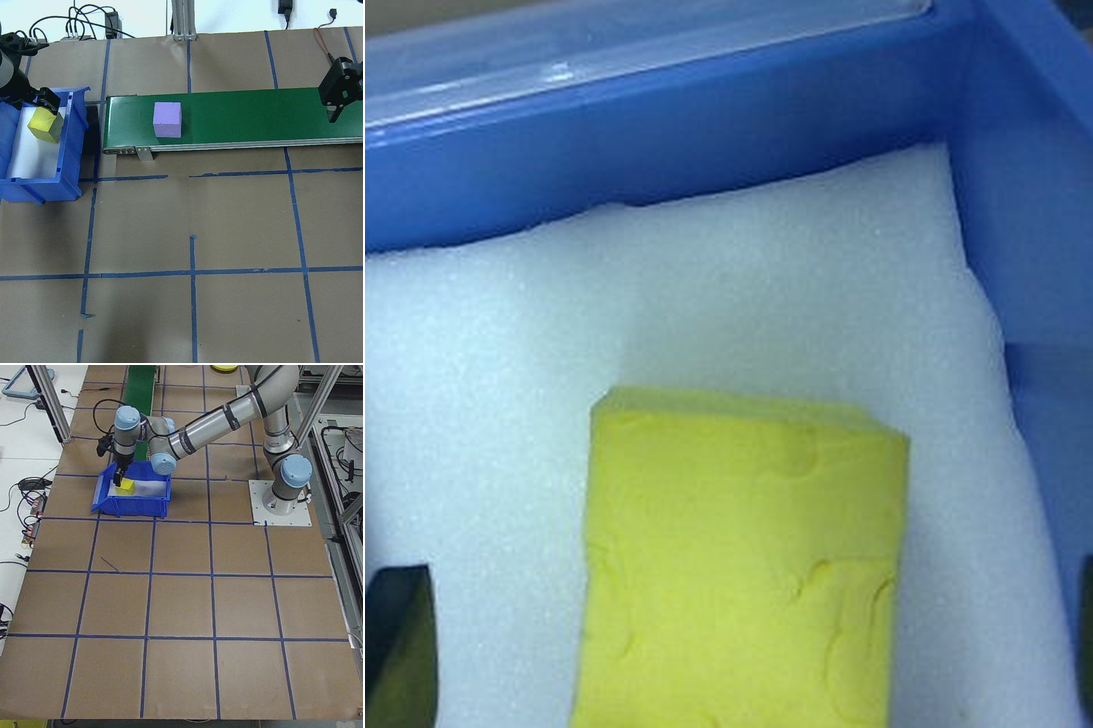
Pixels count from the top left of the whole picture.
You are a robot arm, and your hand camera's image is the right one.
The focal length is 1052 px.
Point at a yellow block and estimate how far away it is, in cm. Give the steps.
Location: (734, 583)
Edges: (589, 568), (895, 592)
Span in pixels = sqrt((895 - 589)^2 + (592 - 568)^2) = 307 px
True span: about 5.5 cm
Depth = focal length * true span / span in pixels = 1052 * 5.5 / 307 = 18.8 cm
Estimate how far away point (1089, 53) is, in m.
0.20
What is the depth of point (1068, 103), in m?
0.19
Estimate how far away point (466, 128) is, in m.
0.22
